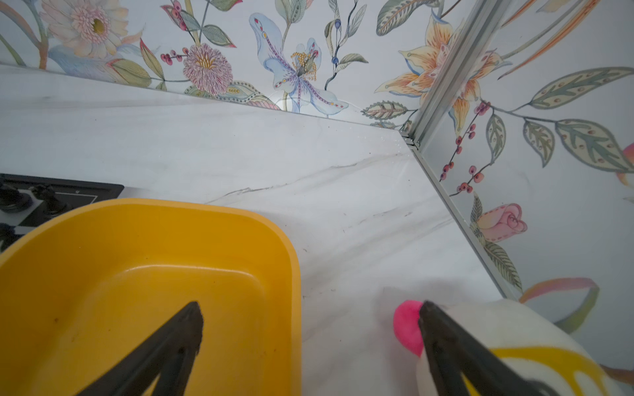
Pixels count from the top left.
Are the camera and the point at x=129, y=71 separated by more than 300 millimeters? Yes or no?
yes
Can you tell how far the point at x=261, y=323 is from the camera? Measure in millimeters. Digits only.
174
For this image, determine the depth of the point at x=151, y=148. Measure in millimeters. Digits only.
294
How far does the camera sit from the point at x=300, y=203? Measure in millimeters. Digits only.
278
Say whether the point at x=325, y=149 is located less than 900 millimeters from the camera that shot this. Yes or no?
yes
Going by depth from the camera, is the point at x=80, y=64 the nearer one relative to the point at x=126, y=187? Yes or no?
no
